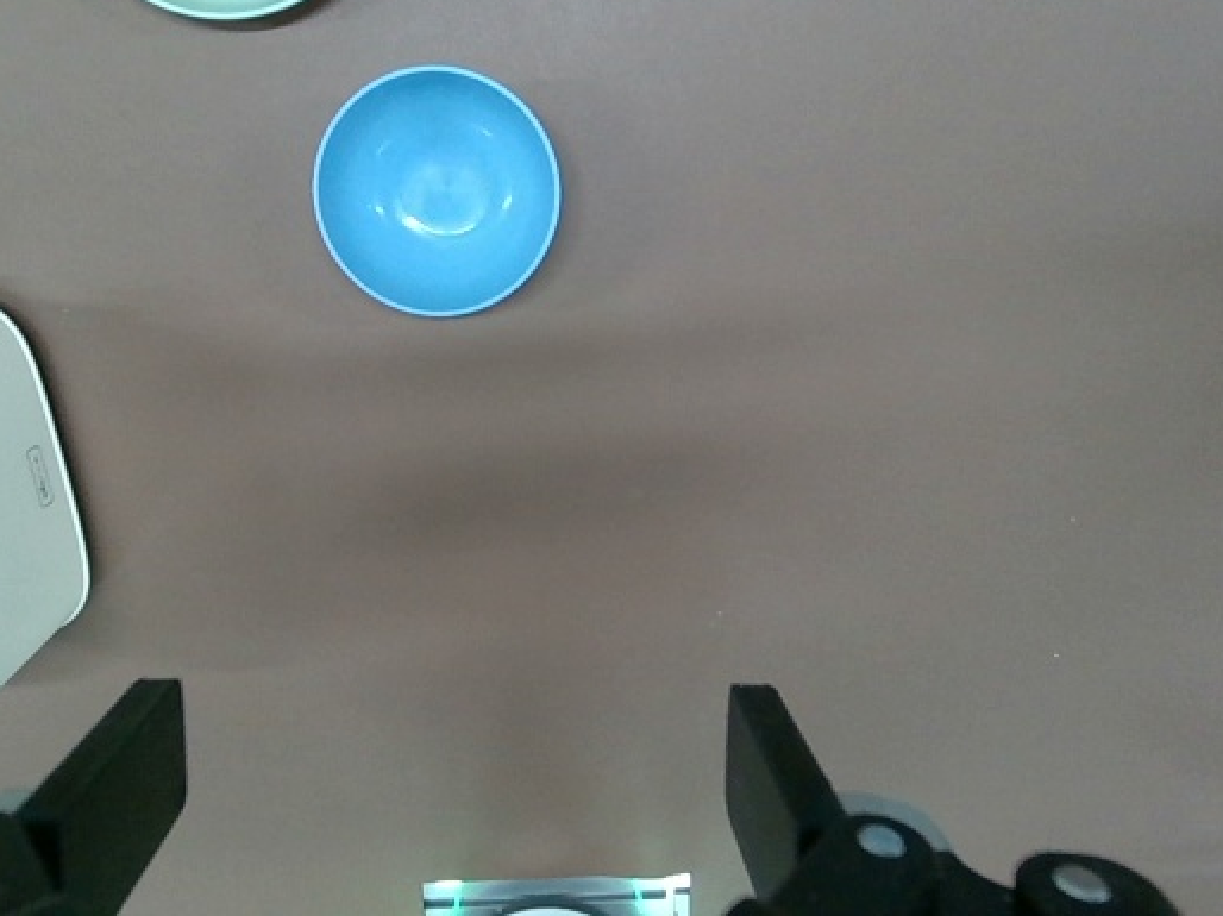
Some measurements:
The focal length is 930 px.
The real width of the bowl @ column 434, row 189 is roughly 13 cm.
